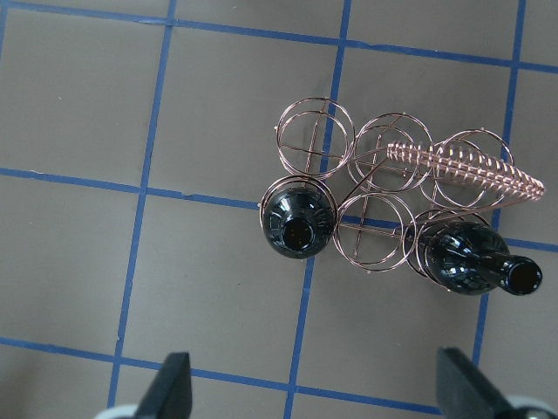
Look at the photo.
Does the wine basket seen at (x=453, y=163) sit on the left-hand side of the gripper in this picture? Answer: no
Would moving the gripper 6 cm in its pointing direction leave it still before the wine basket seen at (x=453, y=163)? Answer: yes
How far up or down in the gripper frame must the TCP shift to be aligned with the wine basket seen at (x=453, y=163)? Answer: 7.5 cm up
